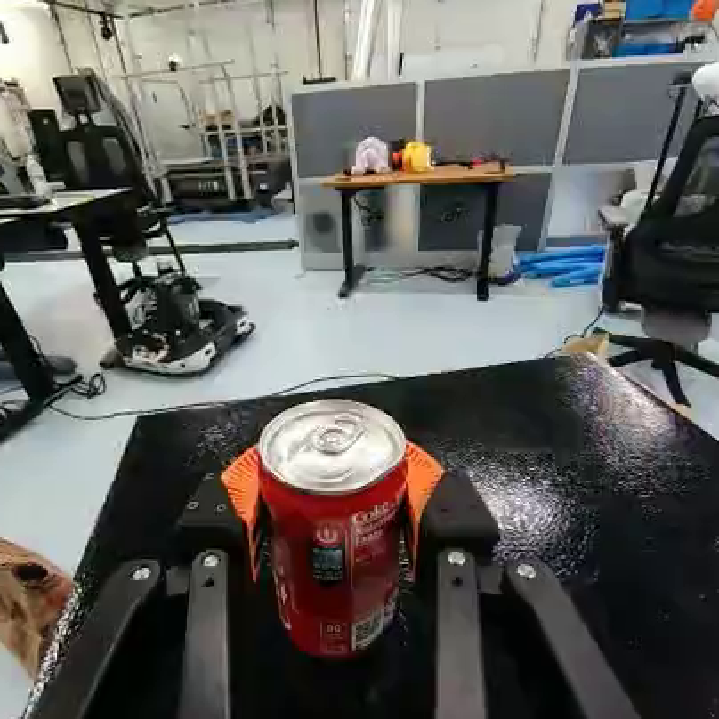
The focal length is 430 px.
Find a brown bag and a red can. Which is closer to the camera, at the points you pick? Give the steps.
Brown bag: pixel (11, 581), depth ≈ 83.3 cm
Red can: pixel (335, 472), depth ≈ 14.8 cm
Comparison: 14.8 < 83.3
Closer to the camera: red can
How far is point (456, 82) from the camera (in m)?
2.497
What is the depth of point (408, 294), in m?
2.785
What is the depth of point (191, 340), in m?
2.073
